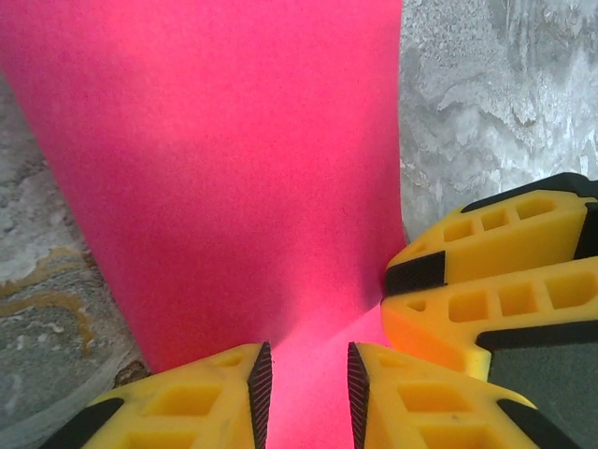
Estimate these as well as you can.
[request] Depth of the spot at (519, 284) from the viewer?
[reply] 9.1 cm
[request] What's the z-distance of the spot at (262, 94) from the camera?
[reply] 8.6 cm
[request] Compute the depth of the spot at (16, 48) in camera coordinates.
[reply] 5.6 cm
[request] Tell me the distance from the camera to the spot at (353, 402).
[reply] 8.5 cm
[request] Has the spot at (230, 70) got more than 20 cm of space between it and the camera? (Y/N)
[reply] N
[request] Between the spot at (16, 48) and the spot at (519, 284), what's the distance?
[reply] 11.3 cm
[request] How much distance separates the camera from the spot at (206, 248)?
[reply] 8.1 cm
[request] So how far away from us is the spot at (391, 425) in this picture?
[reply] 5.5 cm
